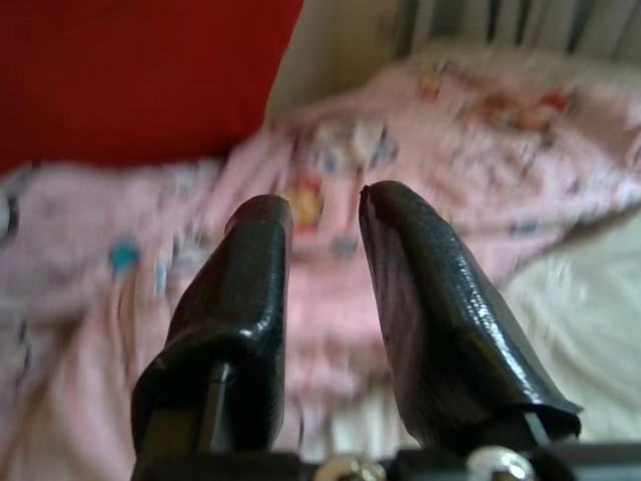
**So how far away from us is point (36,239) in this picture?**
about 43.0 cm

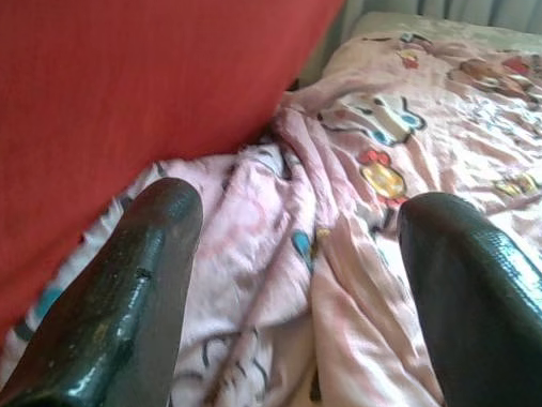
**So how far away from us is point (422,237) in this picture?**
about 9.1 cm

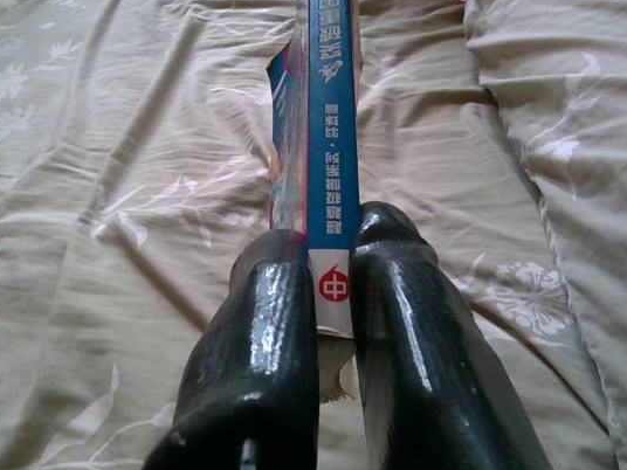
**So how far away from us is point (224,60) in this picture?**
about 61.3 cm

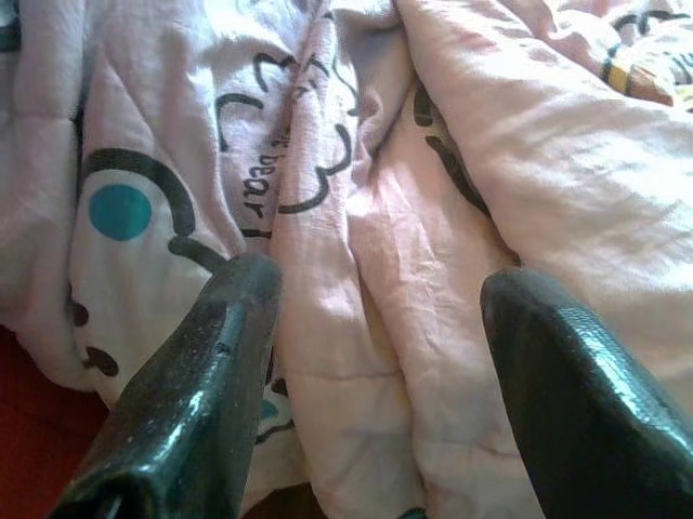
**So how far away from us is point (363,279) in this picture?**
about 22.5 cm

